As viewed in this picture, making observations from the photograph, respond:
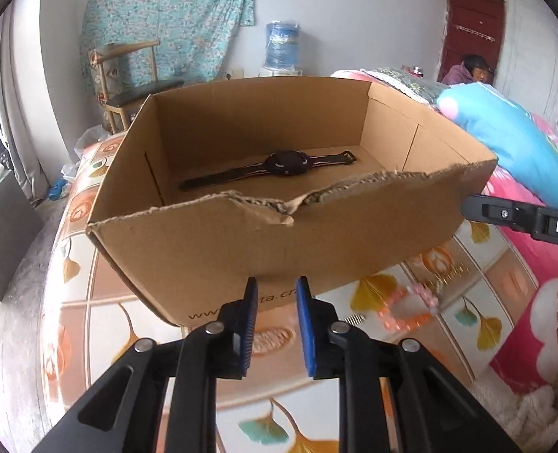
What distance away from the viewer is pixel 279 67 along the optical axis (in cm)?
143.9

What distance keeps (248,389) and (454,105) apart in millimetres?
609

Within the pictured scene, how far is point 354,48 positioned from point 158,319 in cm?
238.5

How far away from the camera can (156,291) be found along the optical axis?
0.349 feet

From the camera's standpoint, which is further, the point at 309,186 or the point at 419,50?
the point at 419,50

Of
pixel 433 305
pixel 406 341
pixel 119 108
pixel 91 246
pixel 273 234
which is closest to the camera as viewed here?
pixel 406 341

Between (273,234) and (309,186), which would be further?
(309,186)

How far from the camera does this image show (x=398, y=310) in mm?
162

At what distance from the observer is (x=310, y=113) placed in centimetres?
27.9

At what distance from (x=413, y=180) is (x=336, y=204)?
4.3cm

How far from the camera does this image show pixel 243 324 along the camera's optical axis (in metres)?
0.080

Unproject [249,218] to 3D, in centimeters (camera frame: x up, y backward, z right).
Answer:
(0.3, -8.8, -1.1)

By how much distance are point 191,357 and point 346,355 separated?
0.158 feet

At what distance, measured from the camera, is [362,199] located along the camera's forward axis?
0.097 meters

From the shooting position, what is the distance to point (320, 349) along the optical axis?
0.231ft

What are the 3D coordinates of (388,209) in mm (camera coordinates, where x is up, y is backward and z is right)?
(9, -109, 55)

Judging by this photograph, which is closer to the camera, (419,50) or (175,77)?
(175,77)

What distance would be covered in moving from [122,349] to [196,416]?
14.3 cm

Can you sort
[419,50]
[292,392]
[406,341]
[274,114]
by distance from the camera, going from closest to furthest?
[406,341]
[292,392]
[274,114]
[419,50]

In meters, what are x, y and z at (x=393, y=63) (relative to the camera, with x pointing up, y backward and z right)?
(1.711, -1.783, 1.197)

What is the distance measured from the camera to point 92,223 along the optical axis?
71 mm

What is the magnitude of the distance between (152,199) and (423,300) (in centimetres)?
24.4

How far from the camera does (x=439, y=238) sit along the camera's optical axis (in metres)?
0.168
